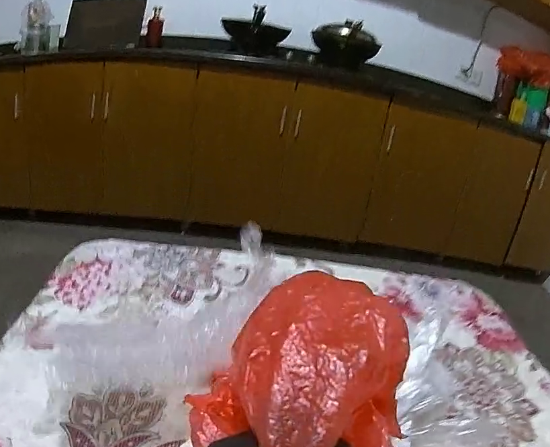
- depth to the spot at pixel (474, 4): 191.3 cm
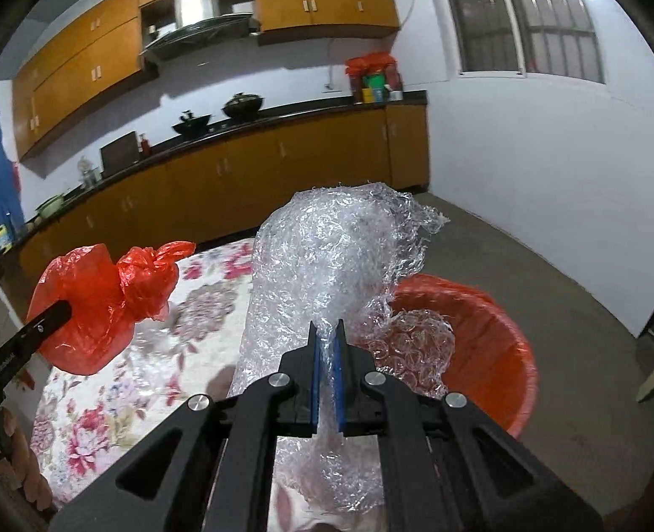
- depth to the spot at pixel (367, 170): 180.0 cm
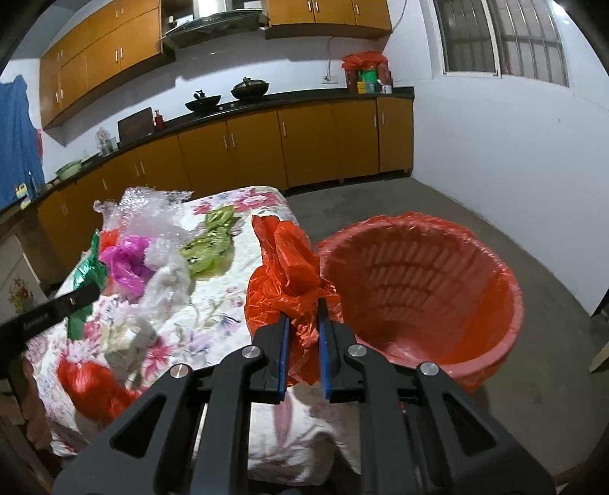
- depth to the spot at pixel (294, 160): 169.6 cm
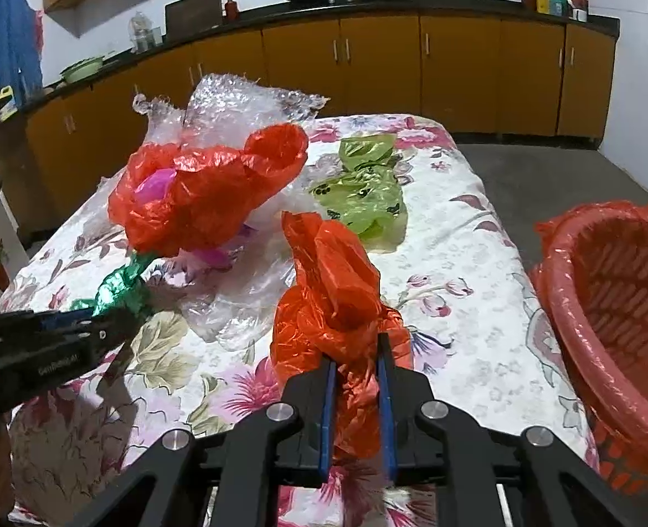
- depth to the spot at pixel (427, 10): 120.9 cm
